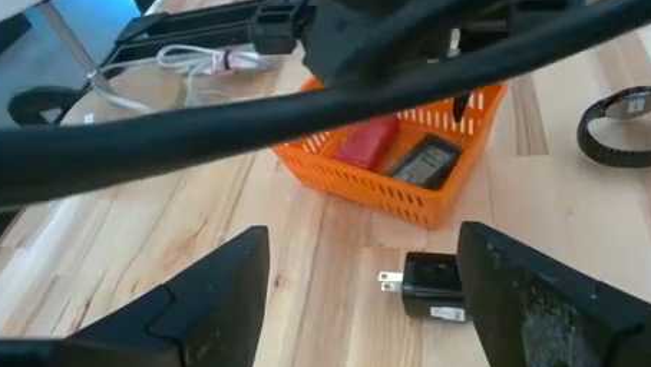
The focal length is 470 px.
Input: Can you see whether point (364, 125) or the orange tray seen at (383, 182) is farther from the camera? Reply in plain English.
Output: Looks like point (364, 125).
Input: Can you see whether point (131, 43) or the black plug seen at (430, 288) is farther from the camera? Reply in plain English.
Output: Looks like point (131, 43).
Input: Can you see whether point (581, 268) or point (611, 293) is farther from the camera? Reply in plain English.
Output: Looks like point (581, 268).
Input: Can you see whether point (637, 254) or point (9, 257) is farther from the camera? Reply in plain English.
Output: Looks like point (9, 257).
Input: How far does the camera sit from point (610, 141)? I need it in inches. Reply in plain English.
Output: Estimated at 13.1 inches.
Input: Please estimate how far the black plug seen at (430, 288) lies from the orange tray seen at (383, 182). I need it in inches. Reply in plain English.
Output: Approximately 2.8 inches.
